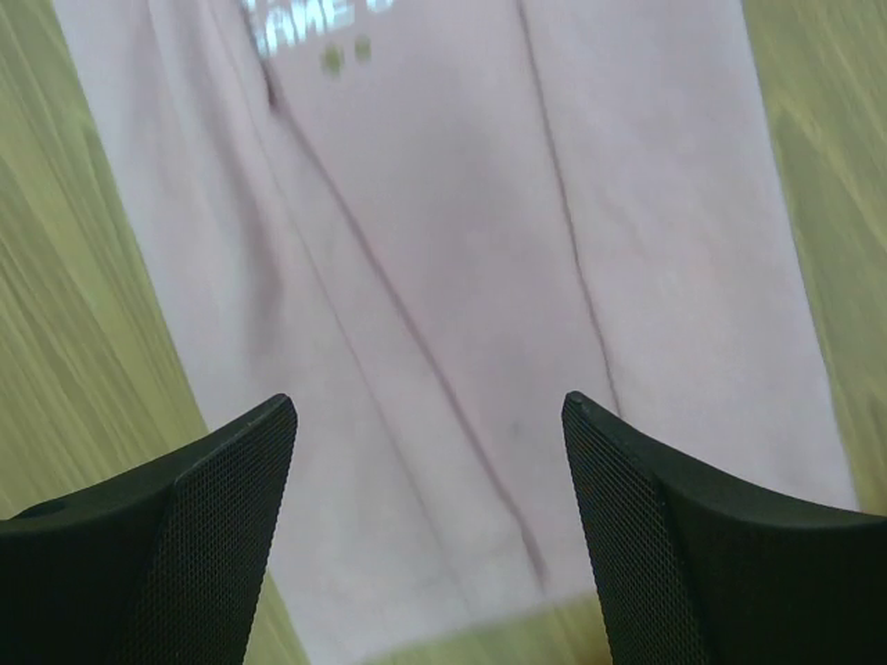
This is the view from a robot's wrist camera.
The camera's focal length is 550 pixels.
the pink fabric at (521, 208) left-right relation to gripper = Right.
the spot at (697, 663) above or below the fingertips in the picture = Below.
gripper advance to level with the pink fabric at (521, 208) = 4.6 in.
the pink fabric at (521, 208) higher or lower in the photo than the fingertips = Higher.
